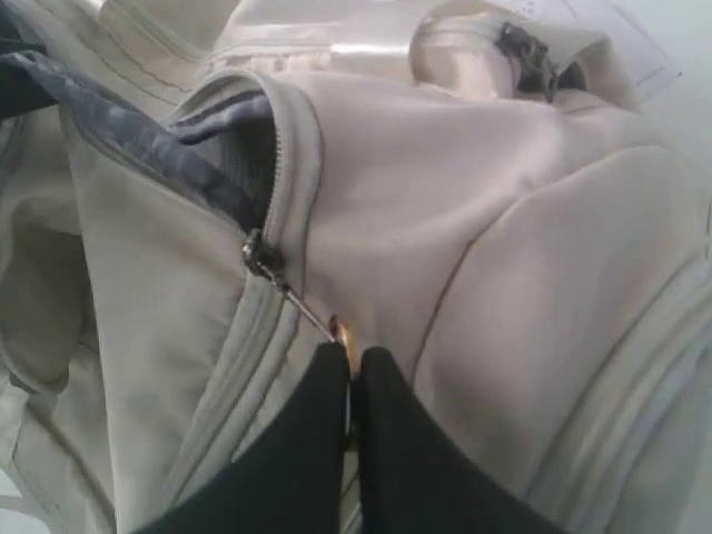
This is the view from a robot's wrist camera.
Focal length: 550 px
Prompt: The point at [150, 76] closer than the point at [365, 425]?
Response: nope

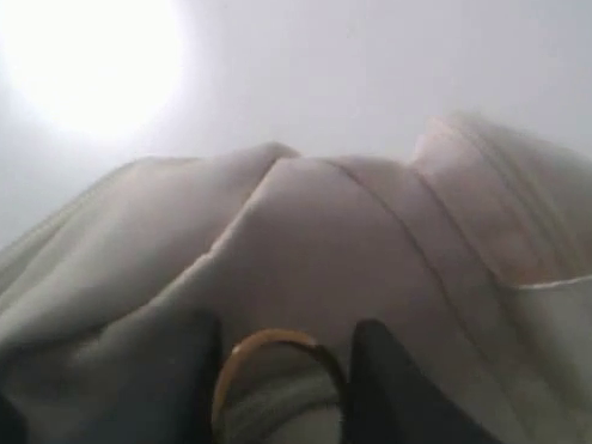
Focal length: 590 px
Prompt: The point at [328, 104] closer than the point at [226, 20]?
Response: yep

